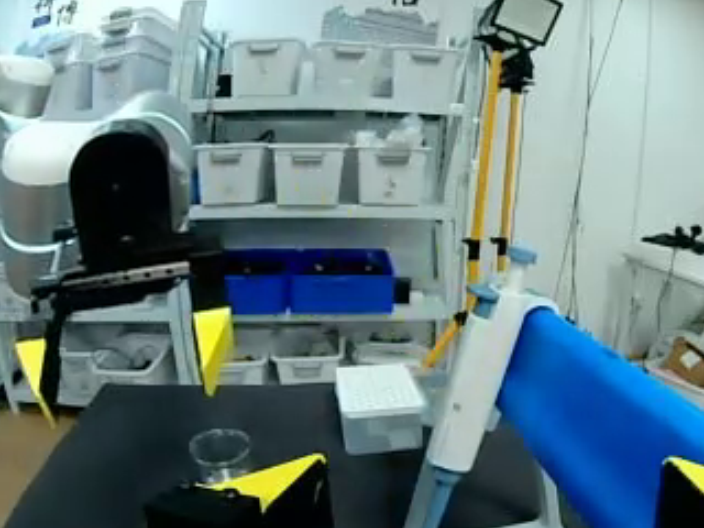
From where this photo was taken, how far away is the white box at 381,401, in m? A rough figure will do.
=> 0.6
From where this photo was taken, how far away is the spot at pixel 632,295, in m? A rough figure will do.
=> 2.4
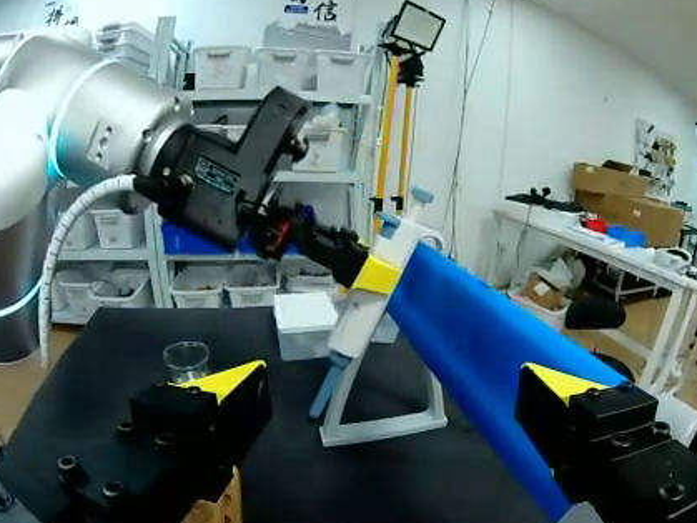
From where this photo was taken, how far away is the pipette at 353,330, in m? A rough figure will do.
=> 0.3
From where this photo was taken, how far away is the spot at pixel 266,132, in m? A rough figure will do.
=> 0.2
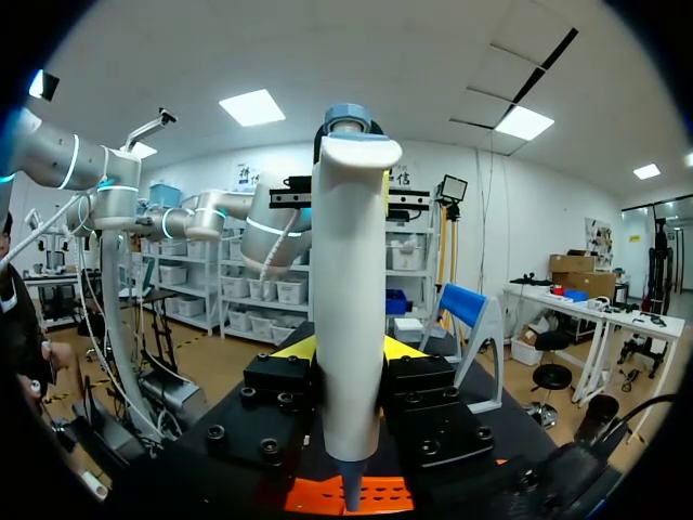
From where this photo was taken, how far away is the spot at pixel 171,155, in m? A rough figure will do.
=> 2.7
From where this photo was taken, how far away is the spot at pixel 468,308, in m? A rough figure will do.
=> 0.4
